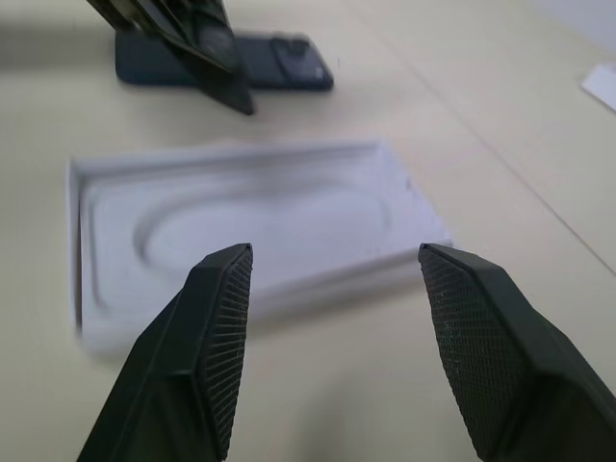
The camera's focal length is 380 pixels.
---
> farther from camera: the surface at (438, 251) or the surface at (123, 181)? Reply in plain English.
Comparing the surface at (123, 181) and the surface at (438, 251), the more distant object is the surface at (123, 181).
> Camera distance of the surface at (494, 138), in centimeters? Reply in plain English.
The depth of the surface at (494, 138) is 31.9 centimeters.
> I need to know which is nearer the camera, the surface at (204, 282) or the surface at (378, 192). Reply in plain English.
Of the surface at (204, 282) and the surface at (378, 192), nearest the camera position is the surface at (204, 282).
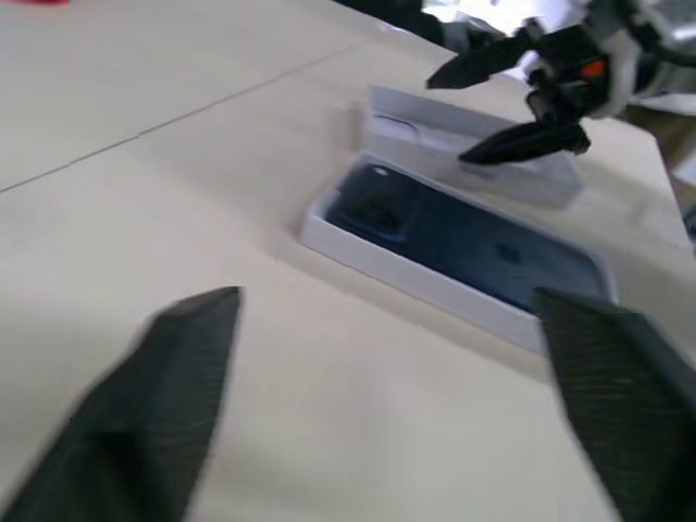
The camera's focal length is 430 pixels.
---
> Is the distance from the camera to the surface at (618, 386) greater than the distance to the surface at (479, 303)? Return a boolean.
false
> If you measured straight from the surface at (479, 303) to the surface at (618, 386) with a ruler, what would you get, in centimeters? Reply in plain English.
In the real scene, the surface at (479, 303) and the surface at (618, 386) are separated by 14.1 centimeters, point to point.
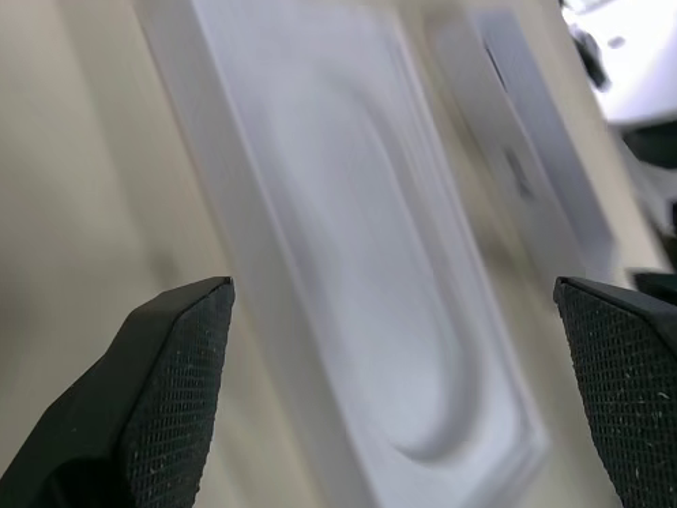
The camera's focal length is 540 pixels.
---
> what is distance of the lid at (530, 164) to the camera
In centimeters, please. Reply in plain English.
The lid at (530, 164) appears at a camera distance of 31.2 centimeters.
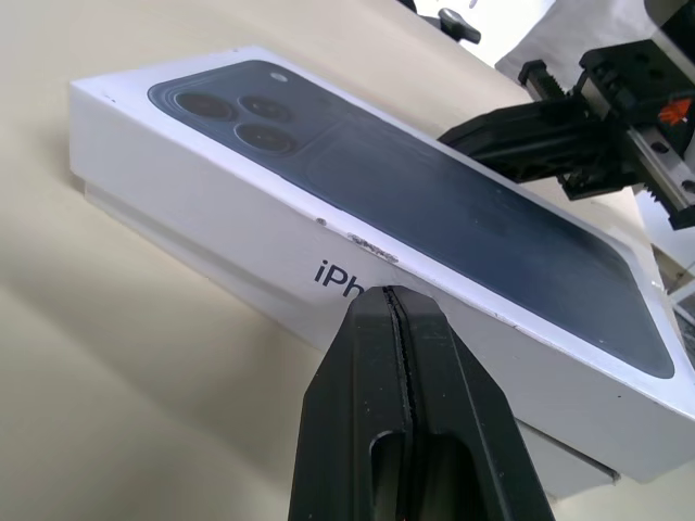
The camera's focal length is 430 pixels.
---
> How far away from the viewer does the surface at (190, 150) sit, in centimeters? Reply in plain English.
In this image, the depth of the surface at (190, 150) is roughly 9.9 centimeters.
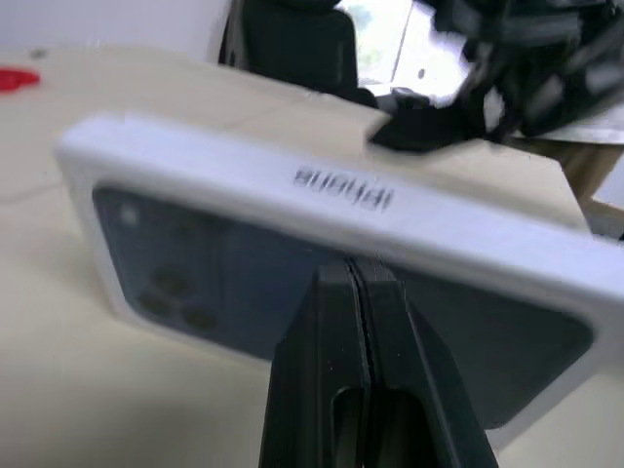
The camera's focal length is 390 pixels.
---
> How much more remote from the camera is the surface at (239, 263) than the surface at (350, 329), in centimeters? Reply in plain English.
Relative to the surface at (350, 329), the surface at (239, 263) is further back by 5.6 centimeters.
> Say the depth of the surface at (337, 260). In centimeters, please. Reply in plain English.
The surface at (337, 260) is at a depth of 10.9 centimeters.
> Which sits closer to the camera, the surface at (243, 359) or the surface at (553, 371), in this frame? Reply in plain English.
In the depth comparison of the surface at (243, 359) and the surface at (553, 371), the closer one is the surface at (553, 371).
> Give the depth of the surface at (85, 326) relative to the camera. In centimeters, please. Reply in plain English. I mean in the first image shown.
In camera coordinates, the surface at (85, 326) has a depth of 14.8 centimeters.
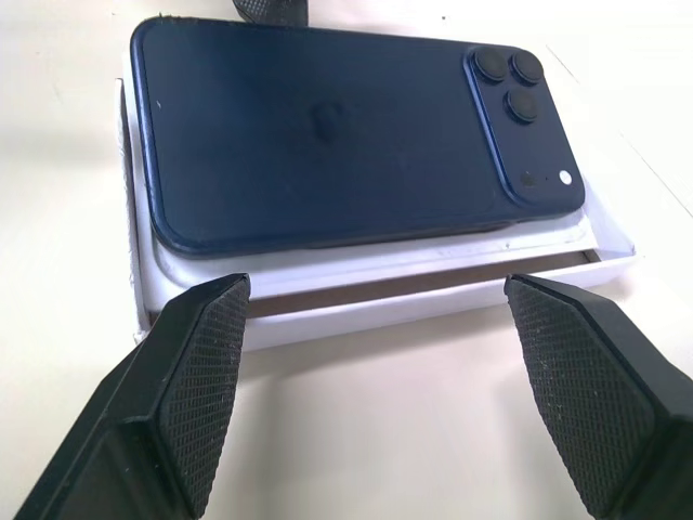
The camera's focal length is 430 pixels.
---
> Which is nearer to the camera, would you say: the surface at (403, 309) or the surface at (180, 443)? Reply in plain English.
When the surface at (403, 309) and the surface at (180, 443) are compared by distance to the camera, the closer is the surface at (180, 443).
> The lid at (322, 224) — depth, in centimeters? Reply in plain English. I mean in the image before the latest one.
Along the camera's viewing axis, the lid at (322, 224) is 10.3 centimeters out.
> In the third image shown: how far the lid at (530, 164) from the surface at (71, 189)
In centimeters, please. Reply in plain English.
The Euclidean distance from the lid at (530, 164) to the surface at (71, 189) measures 26.2 centimeters.
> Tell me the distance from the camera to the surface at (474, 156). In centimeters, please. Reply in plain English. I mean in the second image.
Relative to the camera, the surface at (474, 156) sits at a depth of 31.1 centimeters.
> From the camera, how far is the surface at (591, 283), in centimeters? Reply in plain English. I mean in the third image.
The distance from the camera to the surface at (591, 283) is 9.6 centimeters.
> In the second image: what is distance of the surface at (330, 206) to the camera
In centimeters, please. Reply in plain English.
The surface at (330, 206) is at a depth of 22.0 centimeters.
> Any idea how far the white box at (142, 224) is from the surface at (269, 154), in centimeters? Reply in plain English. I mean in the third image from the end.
Going straight from the white box at (142, 224) to the surface at (269, 154) covers 4.3 centimeters.
